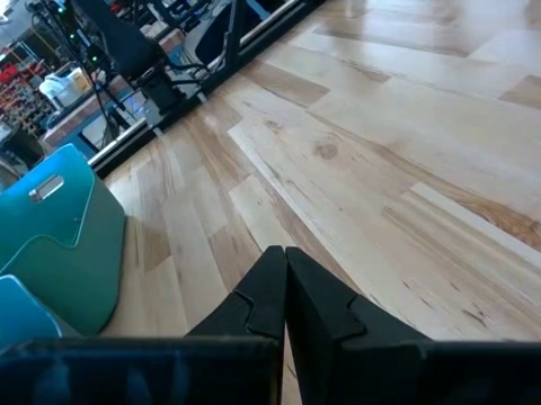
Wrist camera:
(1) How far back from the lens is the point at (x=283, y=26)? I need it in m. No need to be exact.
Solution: 0.72 metres
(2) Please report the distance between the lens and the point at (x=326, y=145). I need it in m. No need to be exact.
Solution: 0.38 metres
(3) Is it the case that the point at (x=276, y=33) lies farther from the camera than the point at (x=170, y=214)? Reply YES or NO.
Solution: YES
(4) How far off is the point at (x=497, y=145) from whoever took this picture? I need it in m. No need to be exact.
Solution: 0.27 metres
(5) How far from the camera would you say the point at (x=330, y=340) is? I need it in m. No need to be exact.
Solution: 0.06 metres
